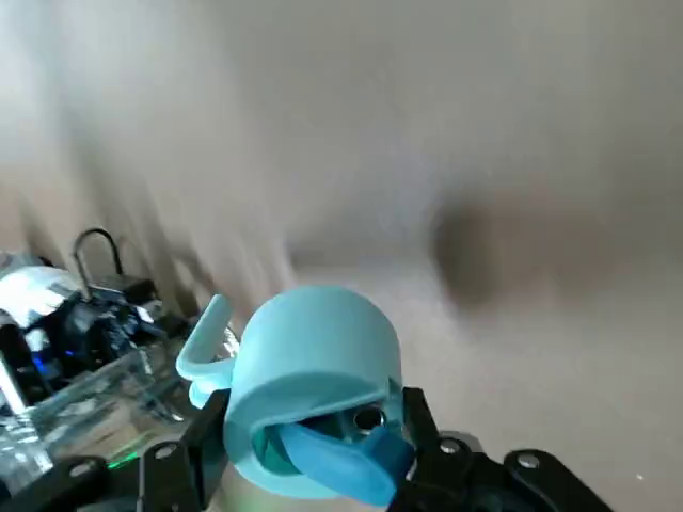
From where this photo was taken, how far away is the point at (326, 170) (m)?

about 0.210 metres

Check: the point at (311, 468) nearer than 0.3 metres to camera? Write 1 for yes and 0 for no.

1

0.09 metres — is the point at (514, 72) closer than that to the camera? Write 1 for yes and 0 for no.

0

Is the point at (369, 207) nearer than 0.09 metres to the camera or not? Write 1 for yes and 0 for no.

0

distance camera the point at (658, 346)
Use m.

about 0.140 metres

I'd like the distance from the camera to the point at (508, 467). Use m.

about 0.102 metres

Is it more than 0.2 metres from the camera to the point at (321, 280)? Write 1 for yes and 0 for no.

1

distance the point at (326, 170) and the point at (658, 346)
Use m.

about 0.155 metres

